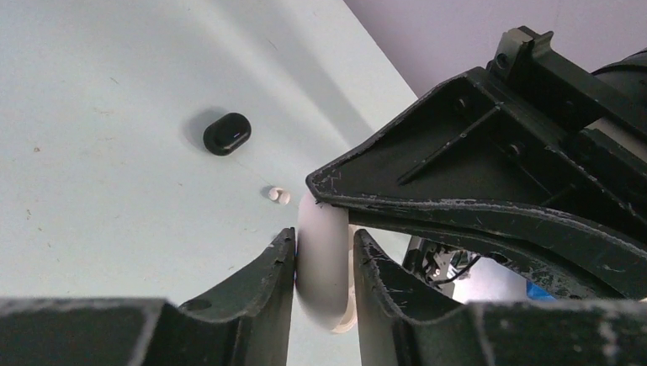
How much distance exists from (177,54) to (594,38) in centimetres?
69.4

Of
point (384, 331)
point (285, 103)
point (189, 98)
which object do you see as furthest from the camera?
point (285, 103)

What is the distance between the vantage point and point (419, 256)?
61.6cm

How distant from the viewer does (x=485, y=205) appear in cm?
12.5

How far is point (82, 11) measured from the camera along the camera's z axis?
383mm

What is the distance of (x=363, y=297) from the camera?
3.89 inches

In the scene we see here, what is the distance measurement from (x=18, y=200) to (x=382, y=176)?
0.322m

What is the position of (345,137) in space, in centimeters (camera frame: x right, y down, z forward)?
(3.6, -7.4, 59.5)

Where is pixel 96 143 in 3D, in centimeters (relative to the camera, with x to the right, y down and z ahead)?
(-22.2, -3.9, 35.5)

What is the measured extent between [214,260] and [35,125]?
8.13 inches

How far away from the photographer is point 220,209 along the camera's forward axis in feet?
1.370

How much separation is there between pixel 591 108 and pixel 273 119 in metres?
0.421

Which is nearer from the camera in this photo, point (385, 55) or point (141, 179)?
point (141, 179)

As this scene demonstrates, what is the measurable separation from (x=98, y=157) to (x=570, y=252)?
1.258ft

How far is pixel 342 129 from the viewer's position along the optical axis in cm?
59.4

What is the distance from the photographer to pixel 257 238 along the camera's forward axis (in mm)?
438

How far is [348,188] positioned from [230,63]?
0.402 m

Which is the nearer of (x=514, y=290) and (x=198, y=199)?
(x=198, y=199)

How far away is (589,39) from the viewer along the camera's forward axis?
639 millimetres

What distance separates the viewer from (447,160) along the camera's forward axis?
14.5cm

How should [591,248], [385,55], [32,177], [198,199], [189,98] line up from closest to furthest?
[591,248] → [32,177] → [198,199] → [189,98] → [385,55]

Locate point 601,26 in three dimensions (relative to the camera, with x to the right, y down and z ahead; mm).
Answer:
(482, -272, 620)

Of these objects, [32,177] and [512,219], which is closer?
[512,219]
